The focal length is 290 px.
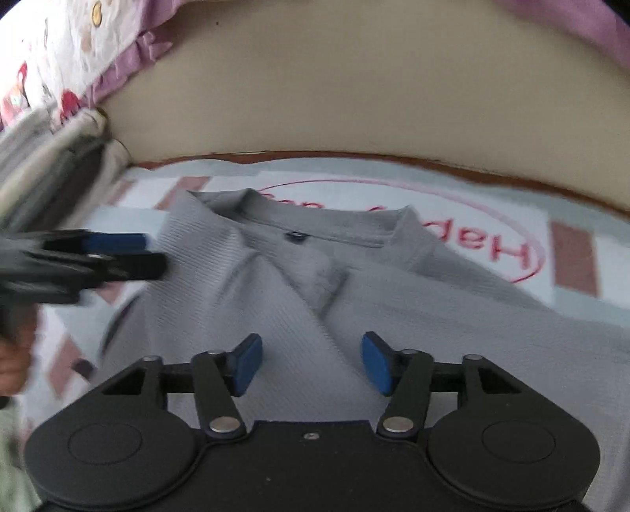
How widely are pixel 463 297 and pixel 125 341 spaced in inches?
8.88

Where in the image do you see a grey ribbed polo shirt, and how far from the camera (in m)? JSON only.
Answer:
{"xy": [275, 283], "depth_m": 0.173}

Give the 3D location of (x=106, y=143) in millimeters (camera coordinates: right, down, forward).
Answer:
(-408, -265, 448)

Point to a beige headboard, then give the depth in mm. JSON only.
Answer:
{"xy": [354, 98], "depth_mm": 234}

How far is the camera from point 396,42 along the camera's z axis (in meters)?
0.171

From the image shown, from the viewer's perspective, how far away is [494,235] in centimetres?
18.4

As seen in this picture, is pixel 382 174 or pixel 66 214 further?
pixel 66 214

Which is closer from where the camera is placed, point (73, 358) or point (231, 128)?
point (73, 358)

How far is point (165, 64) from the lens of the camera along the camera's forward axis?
268mm

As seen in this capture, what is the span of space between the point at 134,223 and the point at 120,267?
0.266 meters

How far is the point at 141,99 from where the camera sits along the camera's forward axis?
1.109 ft

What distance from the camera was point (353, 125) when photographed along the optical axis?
0.261 meters

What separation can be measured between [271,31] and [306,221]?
0.617 ft

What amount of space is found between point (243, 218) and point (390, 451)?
0.739 feet

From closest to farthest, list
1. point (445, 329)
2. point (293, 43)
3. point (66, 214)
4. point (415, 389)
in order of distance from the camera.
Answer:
1. point (415, 389)
2. point (445, 329)
3. point (293, 43)
4. point (66, 214)

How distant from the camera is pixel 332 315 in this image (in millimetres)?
161

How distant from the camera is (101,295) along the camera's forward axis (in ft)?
0.921

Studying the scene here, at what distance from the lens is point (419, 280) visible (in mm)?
154

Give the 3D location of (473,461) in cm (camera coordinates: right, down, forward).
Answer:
(3.3, 3.7, 4.3)
